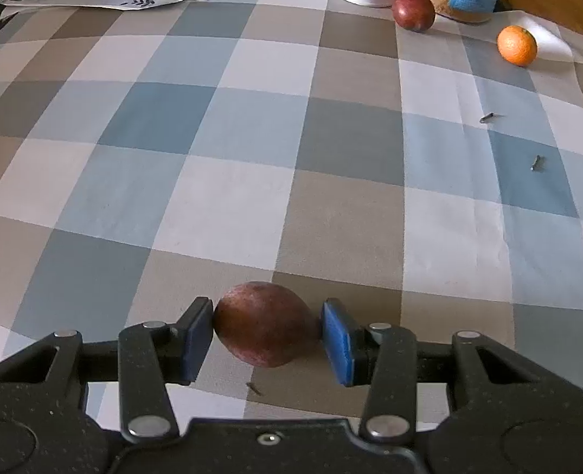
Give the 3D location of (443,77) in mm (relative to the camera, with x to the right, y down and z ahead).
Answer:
(117, -119, 275)

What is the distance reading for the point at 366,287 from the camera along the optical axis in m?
0.190

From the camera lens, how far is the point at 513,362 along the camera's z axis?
0.261 feet

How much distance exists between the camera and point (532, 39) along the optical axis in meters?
0.273

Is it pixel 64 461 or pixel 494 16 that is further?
pixel 494 16

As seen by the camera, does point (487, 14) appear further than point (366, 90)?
Yes

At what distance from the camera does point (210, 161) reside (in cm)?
22.4

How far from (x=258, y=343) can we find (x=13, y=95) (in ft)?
0.931

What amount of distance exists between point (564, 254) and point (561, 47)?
0.240 metres

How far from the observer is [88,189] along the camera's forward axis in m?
0.212

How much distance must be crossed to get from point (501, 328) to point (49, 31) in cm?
43.4

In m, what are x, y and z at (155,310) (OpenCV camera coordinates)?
(-0.063, 0.035, 0.179)

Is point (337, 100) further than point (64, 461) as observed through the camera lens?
Yes

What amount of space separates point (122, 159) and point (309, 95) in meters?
0.126

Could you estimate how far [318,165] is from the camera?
226 mm

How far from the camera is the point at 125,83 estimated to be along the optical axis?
0.850 feet

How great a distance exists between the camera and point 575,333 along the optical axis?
0.178 meters

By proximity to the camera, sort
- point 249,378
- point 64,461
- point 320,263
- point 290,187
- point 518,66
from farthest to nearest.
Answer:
point 518,66 > point 290,187 > point 320,263 > point 249,378 > point 64,461

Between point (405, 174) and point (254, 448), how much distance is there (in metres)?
0.196

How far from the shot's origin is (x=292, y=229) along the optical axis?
20.4 centimetres

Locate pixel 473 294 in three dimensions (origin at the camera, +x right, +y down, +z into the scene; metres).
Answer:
(0.092, 0.030, 0.189)

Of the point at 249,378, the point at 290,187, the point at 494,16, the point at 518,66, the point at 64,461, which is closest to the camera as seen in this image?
the point at 64,461

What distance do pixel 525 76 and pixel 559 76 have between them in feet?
0.162
